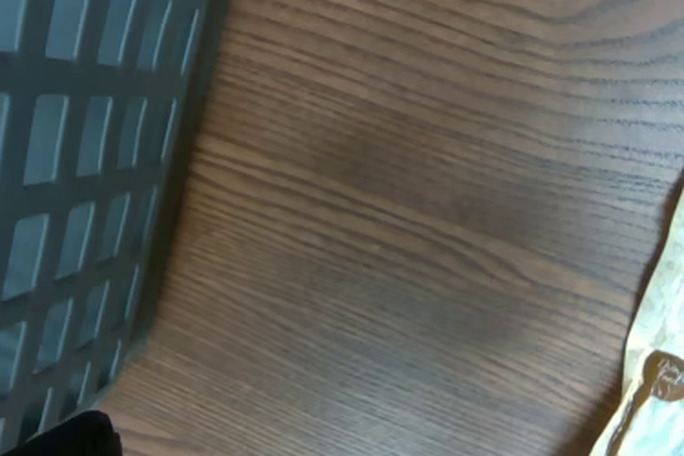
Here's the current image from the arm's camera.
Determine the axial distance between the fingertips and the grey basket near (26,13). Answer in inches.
Approx. 3.0 inches.
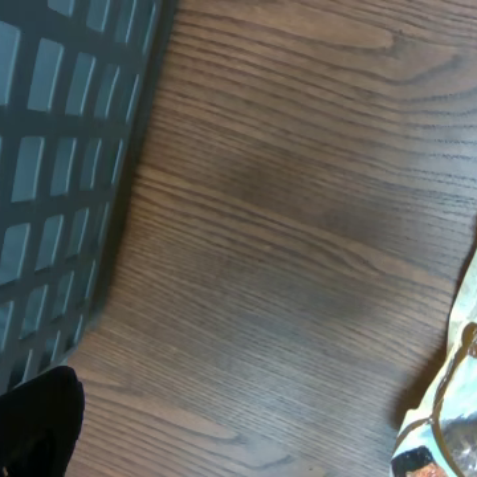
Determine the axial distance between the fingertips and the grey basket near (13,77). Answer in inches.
Approx. 3.0 inches.
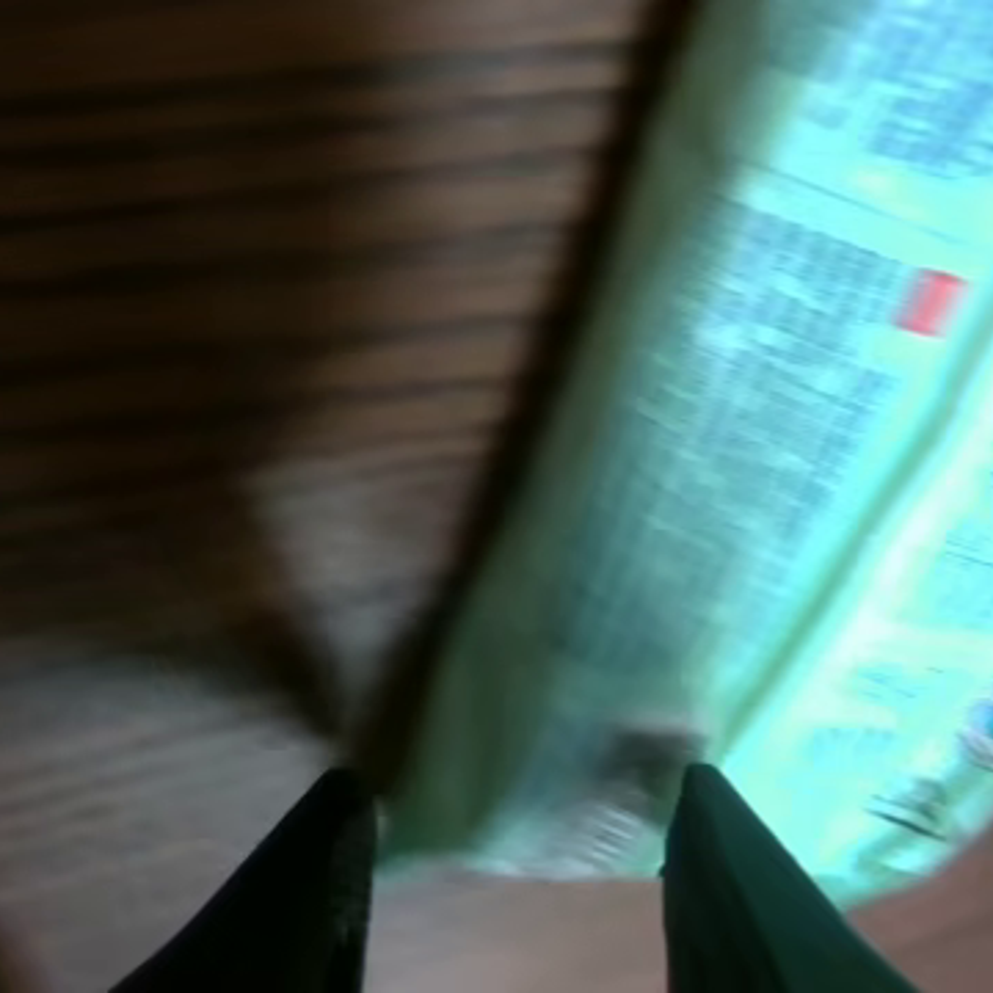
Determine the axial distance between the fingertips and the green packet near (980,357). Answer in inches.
Approx. 0.4 inches.
